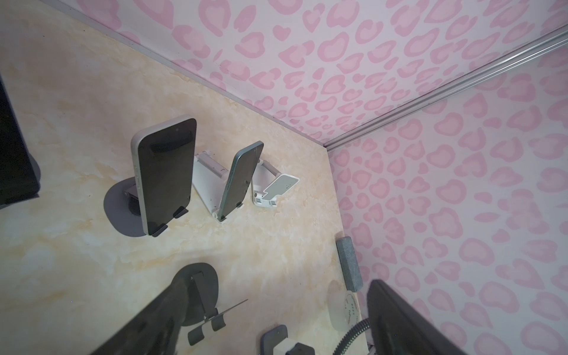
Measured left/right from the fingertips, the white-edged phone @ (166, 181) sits 13cm left.
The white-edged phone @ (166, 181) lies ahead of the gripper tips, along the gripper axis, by 14cm.
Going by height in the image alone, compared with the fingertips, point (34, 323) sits lower.
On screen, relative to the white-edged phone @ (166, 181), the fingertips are lower.
